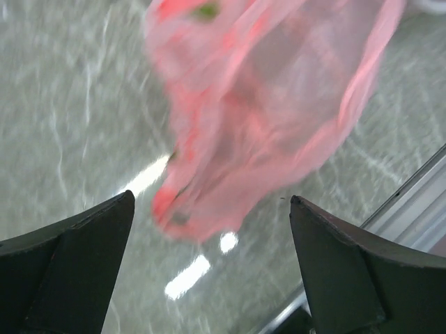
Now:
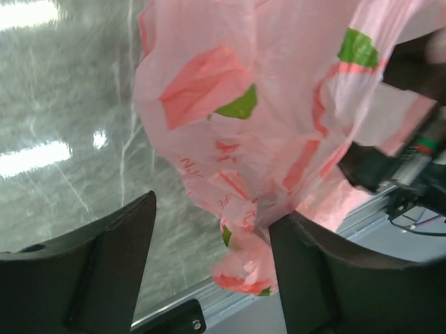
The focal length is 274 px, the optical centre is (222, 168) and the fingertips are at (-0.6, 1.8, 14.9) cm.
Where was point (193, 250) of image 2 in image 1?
[270, 255]
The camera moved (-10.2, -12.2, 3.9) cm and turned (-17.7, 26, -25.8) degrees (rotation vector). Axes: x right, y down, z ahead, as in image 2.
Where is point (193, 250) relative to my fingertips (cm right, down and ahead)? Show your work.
Same point in image 1: (270, 255)
Lens distortion: small
Without the rotation = (270, 255) rotated by (17.7, -26, 25.8) degrees = (123, 155)
Disparity in y = 155 - 250 = -95 px
Pixels from centre = 155 - 168 = -13 px
Depth = (focal length × move down - pixels from centre × move ahead) / disparity = (274 × (-12.2) - (-13) × 3.9) / (-95) = (-3342.8 - (-50.7)) / (-95) = -3292.1 / (-95) = 34.7 cm
Right of the camera = (x - centre x) × depth / focal length = (193 - 222) × 34.7 / 274 = -3.7 cm
Down from the camera = (y - centre y) × depth / focal length = (250 - 168) × 34.7 / 274 = 10.4 cm
From the fingertips = (right, down, depth) - fingertips = (-3.7, 10.4, 34.7) - (-0.6, 1.8, 14.9) = (-3.1, 8.6, 19.8) cm
If I closed now, would that point be between the fingertips? no
